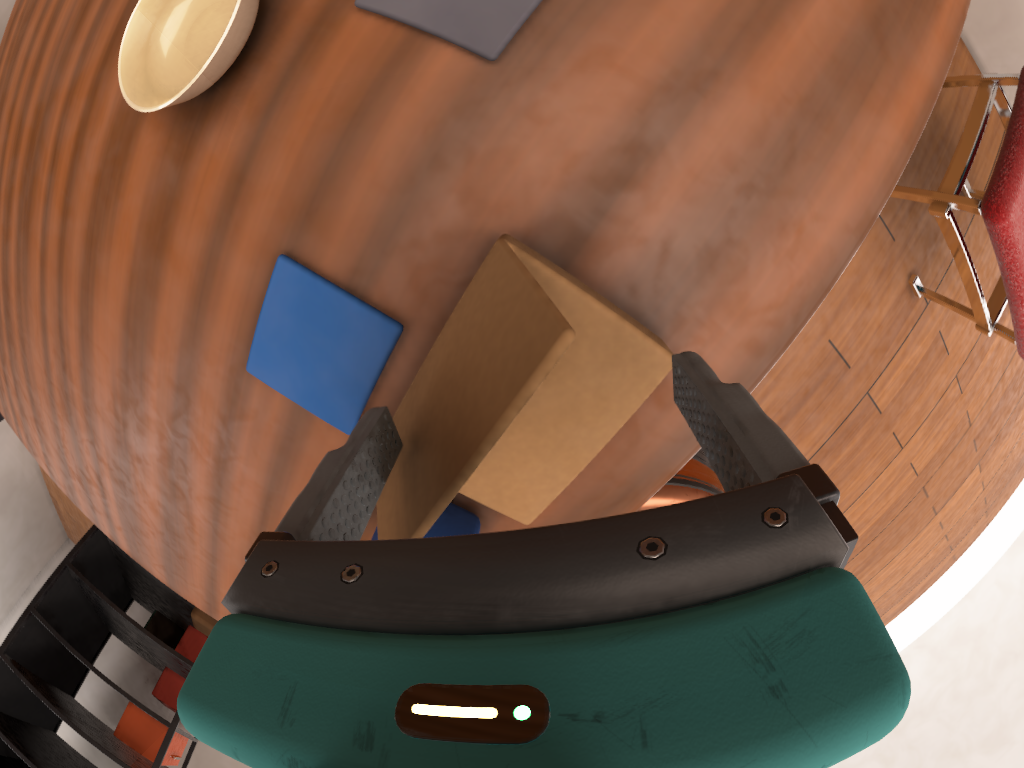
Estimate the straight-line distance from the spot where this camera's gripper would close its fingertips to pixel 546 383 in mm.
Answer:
36

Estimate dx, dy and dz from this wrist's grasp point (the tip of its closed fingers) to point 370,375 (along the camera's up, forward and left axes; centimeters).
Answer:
(1.2, 6.2, 8.5)

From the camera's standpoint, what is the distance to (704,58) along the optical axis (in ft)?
0.441

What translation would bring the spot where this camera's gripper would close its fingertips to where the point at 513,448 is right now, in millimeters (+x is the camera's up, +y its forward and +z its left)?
(-26, 51, 6)

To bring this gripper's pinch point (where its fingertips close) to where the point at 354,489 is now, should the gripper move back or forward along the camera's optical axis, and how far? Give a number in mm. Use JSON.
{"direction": "back", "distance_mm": 32}

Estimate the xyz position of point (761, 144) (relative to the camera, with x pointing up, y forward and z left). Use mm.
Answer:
(121, 151, -126)

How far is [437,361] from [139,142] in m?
0.268

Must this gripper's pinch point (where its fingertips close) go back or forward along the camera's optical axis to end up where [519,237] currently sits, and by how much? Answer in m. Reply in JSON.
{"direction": "forward", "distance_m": 0.031}

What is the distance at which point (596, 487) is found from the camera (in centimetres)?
24.9

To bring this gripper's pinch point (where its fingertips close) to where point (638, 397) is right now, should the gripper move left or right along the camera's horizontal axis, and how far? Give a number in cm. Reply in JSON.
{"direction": "right", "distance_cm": 5.4}

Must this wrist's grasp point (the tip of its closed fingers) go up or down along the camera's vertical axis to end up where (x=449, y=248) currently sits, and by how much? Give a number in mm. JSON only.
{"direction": "up", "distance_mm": 73}

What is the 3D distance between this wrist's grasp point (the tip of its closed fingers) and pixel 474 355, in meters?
0.030

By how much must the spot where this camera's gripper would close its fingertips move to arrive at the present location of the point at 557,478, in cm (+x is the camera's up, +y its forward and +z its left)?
(-4.3, 5.9, -1.8)

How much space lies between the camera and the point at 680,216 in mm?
173

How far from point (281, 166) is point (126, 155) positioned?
15.4cm

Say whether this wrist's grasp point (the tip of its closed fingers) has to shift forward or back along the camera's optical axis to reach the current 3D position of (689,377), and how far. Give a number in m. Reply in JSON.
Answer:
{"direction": "back", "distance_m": 0.030}

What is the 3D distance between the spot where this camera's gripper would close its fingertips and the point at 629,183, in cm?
11.4

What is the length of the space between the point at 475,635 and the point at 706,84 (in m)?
0.225

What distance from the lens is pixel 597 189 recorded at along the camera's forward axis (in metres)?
0.171

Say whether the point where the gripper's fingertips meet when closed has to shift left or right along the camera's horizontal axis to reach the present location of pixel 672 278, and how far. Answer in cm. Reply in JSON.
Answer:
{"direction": "right", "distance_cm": 7.4}
